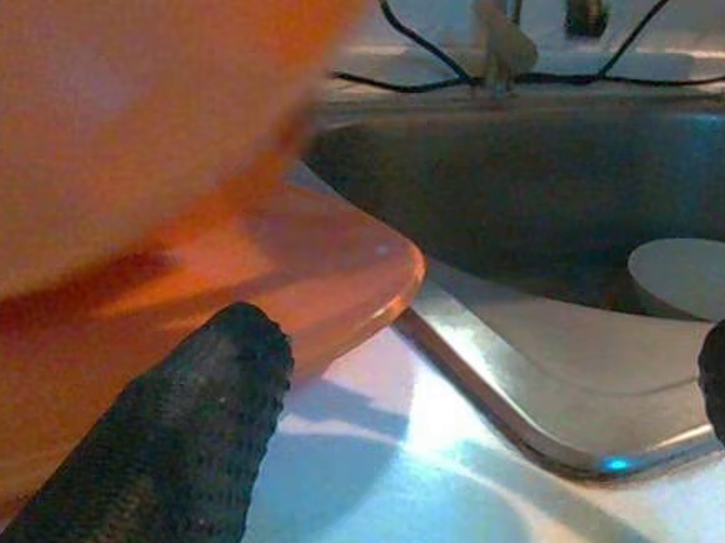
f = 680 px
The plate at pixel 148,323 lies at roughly 17.3 centimetres from the camera.
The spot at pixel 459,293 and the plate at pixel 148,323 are 9.3 centimetres apart.
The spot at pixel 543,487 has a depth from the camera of 13.4 centimetres.
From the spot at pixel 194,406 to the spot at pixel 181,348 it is 1.4 centimetres.
